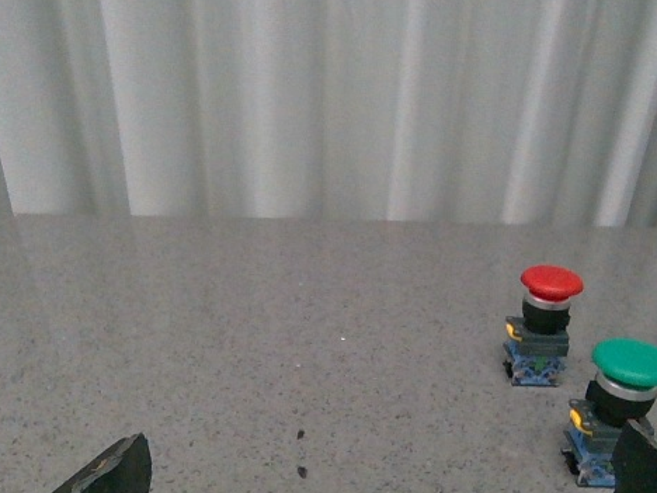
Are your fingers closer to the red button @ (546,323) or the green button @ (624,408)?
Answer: That's the green button.
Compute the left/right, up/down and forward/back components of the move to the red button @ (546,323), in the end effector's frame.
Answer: Go 13.8 cm to the right, 10.8 cm down and 23.8 cm forward.
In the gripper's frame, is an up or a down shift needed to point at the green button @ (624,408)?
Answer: Go down.
